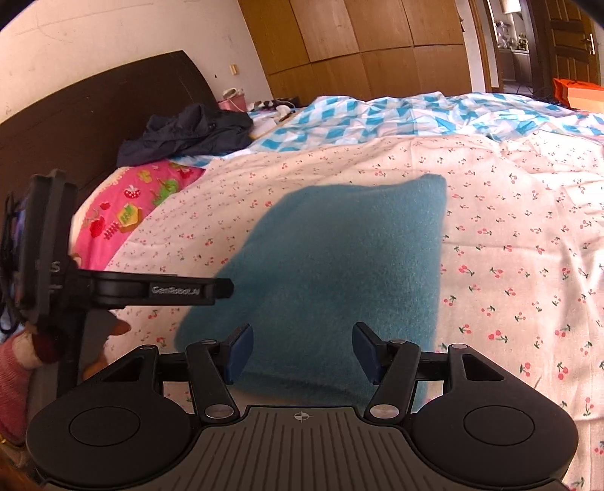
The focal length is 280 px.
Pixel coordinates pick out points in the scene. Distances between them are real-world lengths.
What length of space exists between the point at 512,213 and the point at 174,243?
54.5 centimetres

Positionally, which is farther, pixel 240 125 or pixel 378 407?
pixel 240 125

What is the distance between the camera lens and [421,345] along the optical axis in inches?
6.59

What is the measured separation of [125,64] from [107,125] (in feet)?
1.218

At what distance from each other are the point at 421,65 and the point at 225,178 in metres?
1.864

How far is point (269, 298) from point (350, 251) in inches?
3.13

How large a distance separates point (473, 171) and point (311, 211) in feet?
0.943

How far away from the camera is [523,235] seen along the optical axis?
26.2 centimetres

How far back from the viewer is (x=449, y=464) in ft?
0.123

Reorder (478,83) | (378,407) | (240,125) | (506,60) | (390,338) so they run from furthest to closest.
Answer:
(506,60)
(478,83)
(240,125)
(390,338)
(378,407)

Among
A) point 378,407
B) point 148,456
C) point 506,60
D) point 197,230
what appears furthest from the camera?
point 506,60

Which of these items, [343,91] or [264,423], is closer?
[264,423]

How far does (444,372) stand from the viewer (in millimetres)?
81

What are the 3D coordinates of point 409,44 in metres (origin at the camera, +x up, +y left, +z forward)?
(1.570, -0.762, 1.478)

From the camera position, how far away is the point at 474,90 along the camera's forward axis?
1583 millimetres

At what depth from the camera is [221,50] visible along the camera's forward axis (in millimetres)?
1480

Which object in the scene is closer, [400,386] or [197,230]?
[400,386]

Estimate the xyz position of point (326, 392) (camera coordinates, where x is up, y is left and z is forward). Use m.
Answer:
(-0.093, -0.017, 0.184)

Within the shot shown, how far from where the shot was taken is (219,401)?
0.060 metres

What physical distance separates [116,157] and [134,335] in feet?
2.837

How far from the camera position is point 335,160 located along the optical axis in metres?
0.585

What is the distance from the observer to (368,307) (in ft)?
0.630

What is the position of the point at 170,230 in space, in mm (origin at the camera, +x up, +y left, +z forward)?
(62, 268, 525)
